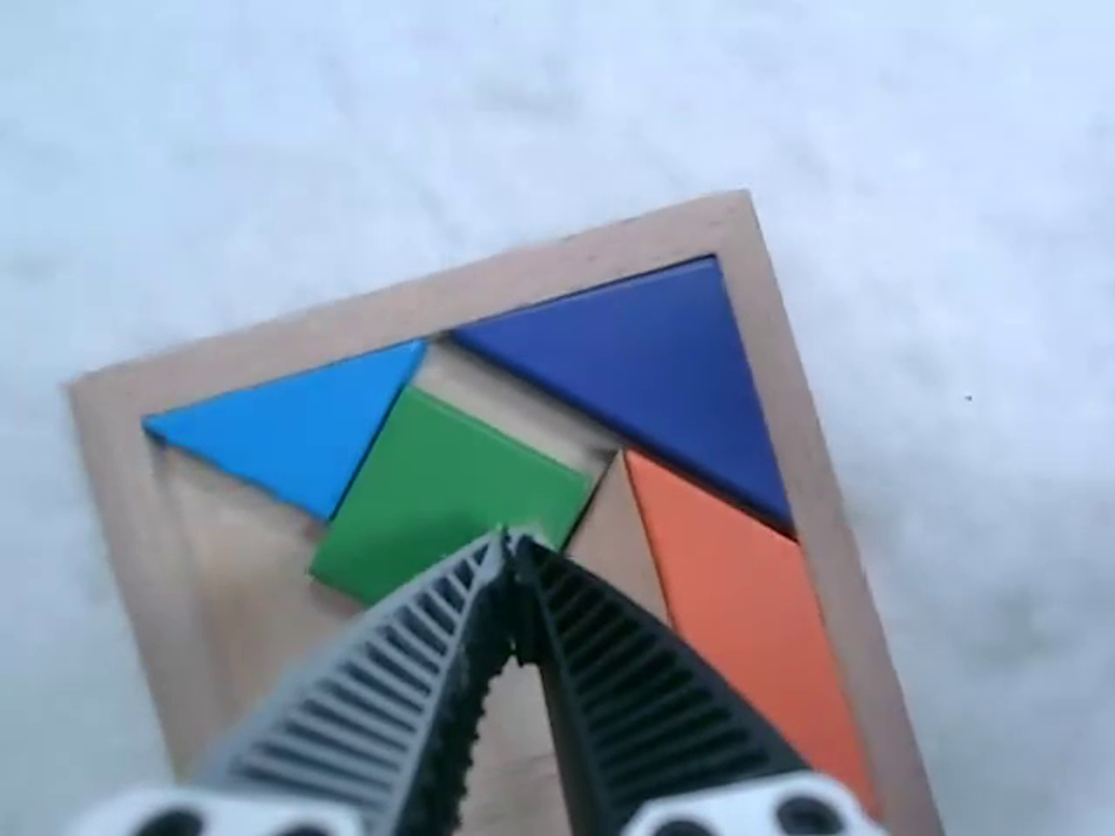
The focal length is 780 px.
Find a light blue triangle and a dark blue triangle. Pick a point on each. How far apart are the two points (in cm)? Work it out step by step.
Light blue triangle: at (288, 429), depth ≈ 13.1 cm
Dark blue triangle: at (636, 368), depth ≈ 13.6 cm
Gap in the image plane ≈ 5.9 cm
Depth gap = 13.6 - 13.1 = 0.5 cm
Total distance = √(gap in the image plane² + depth gap²) = √(5.9² + 0.5²) = 5.9 cm
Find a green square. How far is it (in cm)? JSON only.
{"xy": [457, 497], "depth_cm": 13.3}
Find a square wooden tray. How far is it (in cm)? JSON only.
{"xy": [793, 392], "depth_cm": 13.8}
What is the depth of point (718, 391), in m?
0.137
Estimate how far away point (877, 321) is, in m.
0.146
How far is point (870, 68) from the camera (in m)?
0.148
